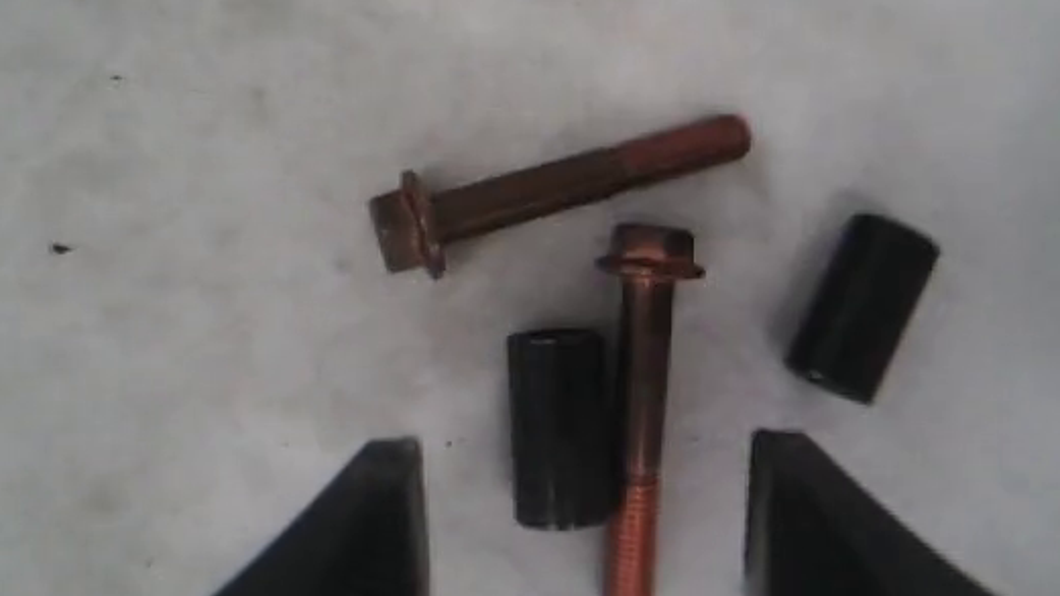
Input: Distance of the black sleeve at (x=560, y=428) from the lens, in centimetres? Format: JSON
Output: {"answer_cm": 18.9}
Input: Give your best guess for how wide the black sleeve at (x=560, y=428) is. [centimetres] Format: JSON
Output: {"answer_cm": 2.1}
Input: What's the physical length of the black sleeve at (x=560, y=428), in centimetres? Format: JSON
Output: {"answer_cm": 3.7}
